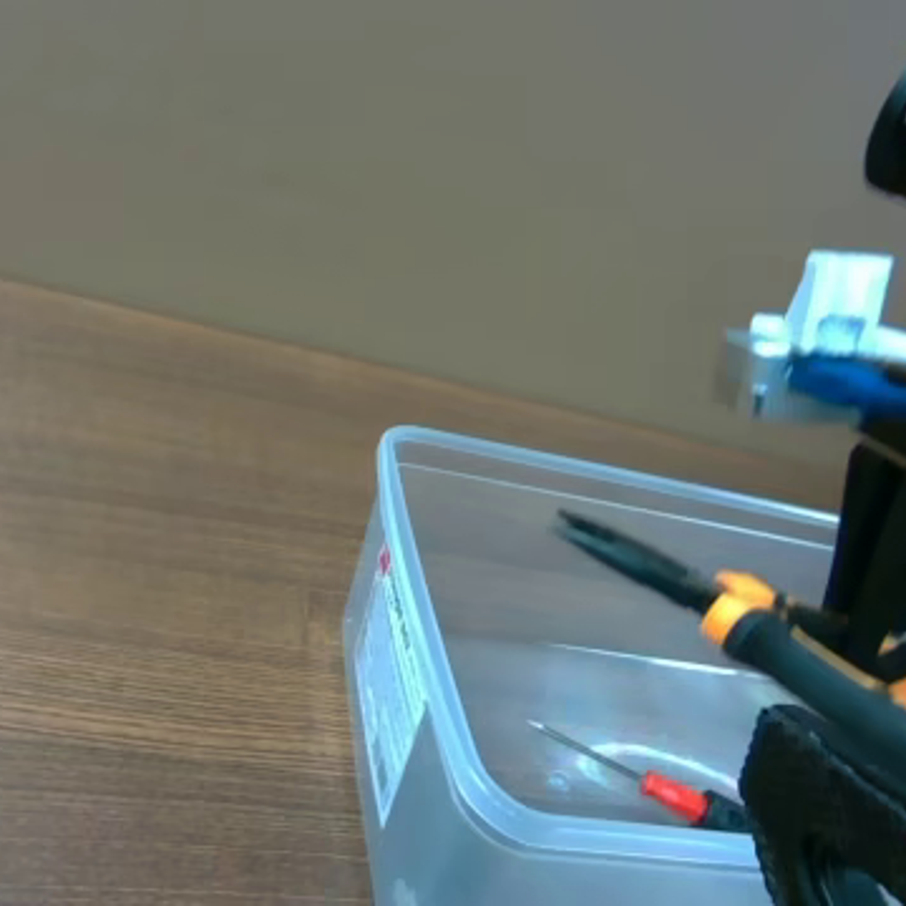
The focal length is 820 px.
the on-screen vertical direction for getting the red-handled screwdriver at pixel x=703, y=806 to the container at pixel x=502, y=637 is up
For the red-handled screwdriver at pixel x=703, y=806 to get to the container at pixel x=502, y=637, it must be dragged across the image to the left.
